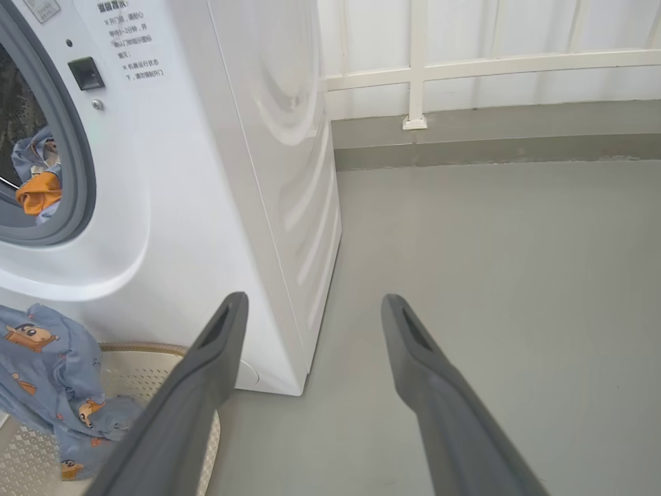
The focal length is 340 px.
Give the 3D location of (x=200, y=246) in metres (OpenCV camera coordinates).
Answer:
(-0.117, -0.002, 0.298)

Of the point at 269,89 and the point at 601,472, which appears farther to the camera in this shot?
the point at 601,472

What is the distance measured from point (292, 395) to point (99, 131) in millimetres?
393

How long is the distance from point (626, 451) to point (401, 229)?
469 millimetres

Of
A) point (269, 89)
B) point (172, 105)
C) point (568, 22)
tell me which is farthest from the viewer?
point (568, 22)

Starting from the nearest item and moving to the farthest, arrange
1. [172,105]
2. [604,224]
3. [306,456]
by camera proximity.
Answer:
[172,105], [306,456], [604,224]

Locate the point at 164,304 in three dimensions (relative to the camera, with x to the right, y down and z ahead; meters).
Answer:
(-0.188, 0.064, 0.371)

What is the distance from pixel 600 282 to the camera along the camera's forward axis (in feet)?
1.80

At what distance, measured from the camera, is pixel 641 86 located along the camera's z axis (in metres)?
0.88

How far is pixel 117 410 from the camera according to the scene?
41.7cm

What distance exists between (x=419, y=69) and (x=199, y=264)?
2.612 feet

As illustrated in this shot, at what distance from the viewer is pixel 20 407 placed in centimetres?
31.6

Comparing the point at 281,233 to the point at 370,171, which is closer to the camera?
the point at 281,233

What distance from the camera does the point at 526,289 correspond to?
56.0 cm

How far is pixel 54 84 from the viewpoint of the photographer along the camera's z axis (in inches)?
9.45

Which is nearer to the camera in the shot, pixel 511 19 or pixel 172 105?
pixel 172 105

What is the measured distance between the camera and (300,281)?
17.19 inches

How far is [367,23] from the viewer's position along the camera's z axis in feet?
2.68

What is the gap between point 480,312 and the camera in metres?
0.54

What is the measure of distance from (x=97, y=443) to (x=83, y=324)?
15.6cm

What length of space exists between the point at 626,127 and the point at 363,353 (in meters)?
0.81

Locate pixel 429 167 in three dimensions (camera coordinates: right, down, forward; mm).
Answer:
(258, -211, 895)

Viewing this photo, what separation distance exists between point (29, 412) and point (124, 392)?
0.17 metres
